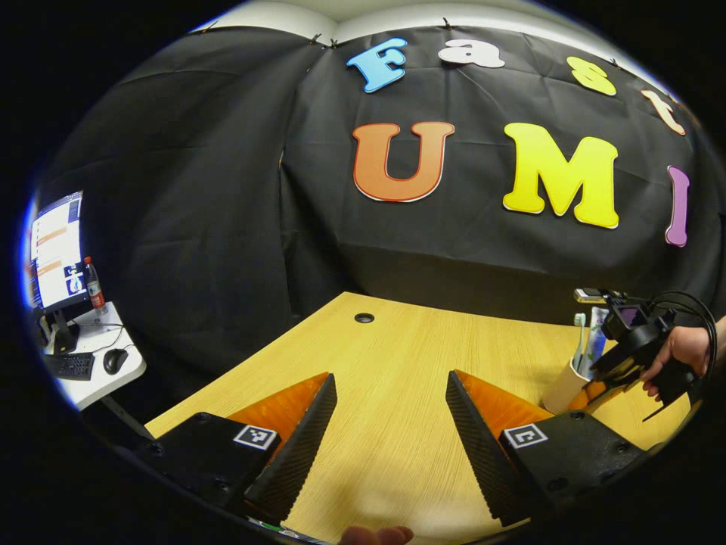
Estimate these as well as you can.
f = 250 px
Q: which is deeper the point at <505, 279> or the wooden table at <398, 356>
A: The point at <505, 279>
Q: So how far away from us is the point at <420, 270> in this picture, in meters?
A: 0.644 m
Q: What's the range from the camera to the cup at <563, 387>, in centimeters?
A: 21.5 cm
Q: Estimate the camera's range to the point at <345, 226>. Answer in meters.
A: 0.701 m
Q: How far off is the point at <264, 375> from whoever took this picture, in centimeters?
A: 34.8 cm
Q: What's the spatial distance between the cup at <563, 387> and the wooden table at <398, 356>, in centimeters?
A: 30.7 cm
